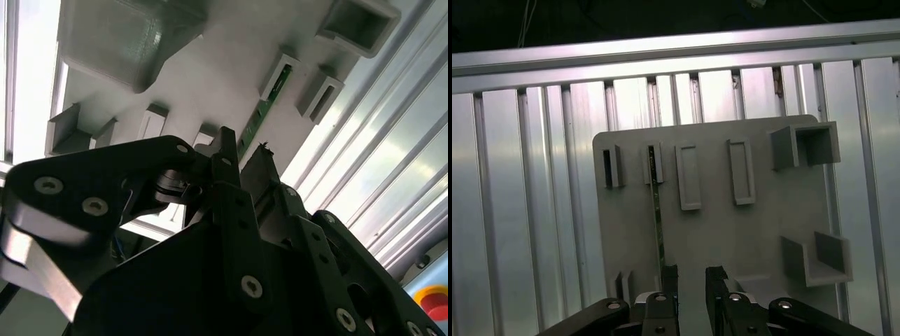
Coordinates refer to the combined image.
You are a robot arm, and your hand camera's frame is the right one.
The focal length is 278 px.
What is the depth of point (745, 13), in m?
1.10
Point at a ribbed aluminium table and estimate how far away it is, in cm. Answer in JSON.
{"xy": [521, 210], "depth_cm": 24.9}
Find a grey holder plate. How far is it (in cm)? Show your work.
Position in the image: (718, 232)
Edge pixels: (603, 238), (827, 217)
Apparent span = √((827 − 603)² + (238 − 217)²) = 225 px
True span ≈ 20.5 cm
Distance = focal length × true span ÷ apparent span = 278 × 20.5 ÷ 225 = 25.3 cm
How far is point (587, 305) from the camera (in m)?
0.25
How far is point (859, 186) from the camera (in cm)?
26.2
